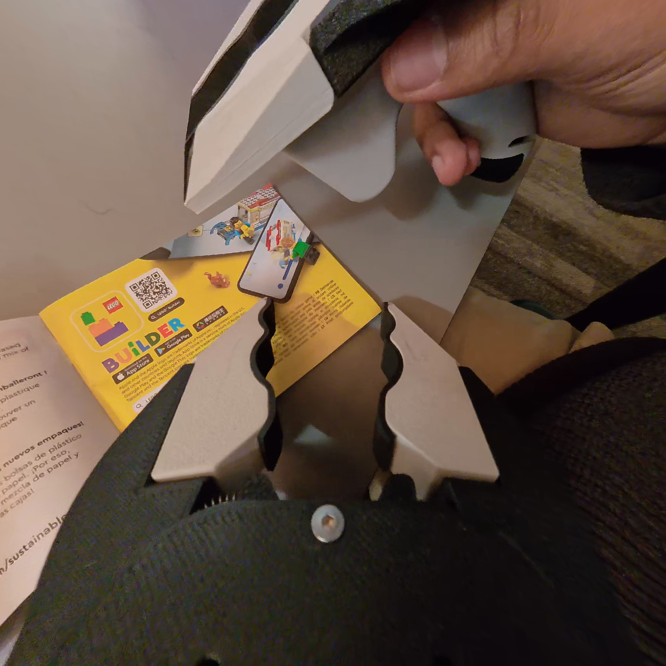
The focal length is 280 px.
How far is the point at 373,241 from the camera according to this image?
0.553 feet

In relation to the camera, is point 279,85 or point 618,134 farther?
point 618,134

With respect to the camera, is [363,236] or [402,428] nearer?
[402,428]

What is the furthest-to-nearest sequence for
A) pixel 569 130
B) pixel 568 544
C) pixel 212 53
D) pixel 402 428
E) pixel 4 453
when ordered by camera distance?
pixel 212 53 > pixel 569 130 > pixel 4 453 > pixel 402 428 > pixel 568 544

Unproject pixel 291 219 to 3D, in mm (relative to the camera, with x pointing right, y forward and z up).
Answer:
(-25, 165, 67)

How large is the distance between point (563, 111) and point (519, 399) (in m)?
0.15

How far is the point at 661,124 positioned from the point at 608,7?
6.8 centimetres

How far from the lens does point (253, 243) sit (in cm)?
16.0

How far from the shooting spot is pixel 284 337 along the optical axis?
150 millimetres

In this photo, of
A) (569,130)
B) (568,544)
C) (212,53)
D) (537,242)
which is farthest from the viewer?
(537,242)

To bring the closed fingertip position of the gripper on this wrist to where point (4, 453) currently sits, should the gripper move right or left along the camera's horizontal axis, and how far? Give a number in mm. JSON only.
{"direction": "left", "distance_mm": 120}

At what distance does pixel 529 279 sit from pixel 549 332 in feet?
3.05

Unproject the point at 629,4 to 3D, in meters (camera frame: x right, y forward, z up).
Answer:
(0.071, 0.067, 0.078)

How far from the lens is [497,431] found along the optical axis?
71 millimetres

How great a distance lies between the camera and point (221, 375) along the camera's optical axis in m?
0.09

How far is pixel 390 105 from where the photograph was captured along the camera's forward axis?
92mm

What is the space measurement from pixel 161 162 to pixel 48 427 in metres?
0.15

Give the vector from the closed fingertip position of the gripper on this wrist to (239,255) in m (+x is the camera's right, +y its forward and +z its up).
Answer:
(-0.053, 0.005, 0.029)

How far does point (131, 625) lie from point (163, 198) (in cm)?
18.4

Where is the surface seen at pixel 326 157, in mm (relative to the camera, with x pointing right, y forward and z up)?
(-2, 98, 61)

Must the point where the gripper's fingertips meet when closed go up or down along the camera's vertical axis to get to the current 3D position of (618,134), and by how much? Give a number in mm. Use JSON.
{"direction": "up", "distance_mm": 67}

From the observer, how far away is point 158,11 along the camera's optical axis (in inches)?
7.50

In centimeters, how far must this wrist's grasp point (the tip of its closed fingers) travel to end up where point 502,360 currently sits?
15.5

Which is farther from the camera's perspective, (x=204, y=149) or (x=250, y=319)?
(x=250, y=319)

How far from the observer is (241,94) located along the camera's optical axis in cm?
7.5

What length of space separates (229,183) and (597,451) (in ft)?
0.60

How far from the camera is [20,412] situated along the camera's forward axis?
109mm
